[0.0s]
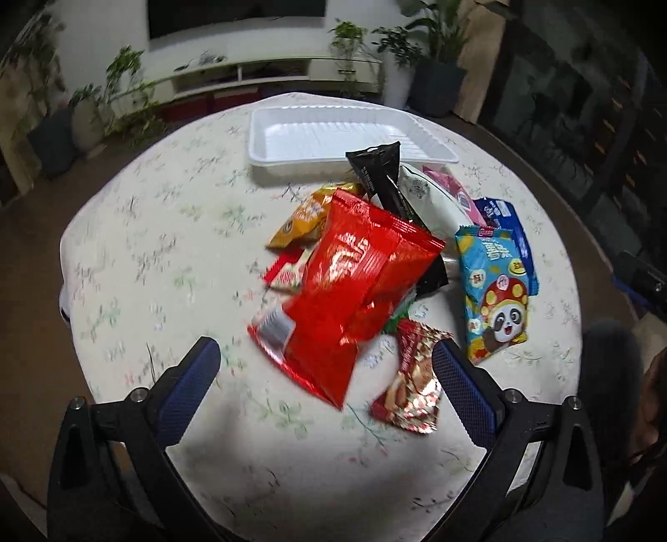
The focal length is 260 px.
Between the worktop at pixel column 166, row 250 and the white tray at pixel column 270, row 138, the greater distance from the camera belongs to the white tray.
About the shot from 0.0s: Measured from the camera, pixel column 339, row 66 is 154.0 centimeters away.
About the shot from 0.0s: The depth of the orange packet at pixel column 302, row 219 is 21.7 centimeters.
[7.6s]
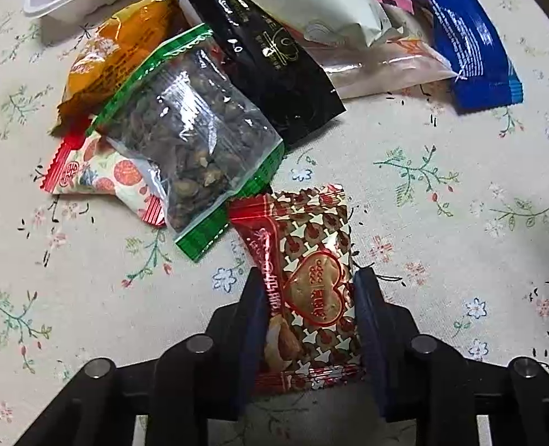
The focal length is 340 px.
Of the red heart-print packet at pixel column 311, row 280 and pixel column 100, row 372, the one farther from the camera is the red heart-print packet at pixel column 311, row 280.
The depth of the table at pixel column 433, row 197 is 14.9 centimeters.
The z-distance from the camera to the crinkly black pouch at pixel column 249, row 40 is 13.2 centimeters.
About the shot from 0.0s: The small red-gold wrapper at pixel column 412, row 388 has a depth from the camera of 14.8 centimeters.
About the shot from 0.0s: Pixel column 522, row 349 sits 17.5 centimeters from the camera.
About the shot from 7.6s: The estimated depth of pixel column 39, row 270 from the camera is 13.7 centimeters.
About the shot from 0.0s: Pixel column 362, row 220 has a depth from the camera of 15.9 centimeters.
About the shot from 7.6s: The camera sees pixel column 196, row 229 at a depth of 13.6 centimeters.
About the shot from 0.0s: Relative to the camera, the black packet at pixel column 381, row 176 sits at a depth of 20.5 centimeters.
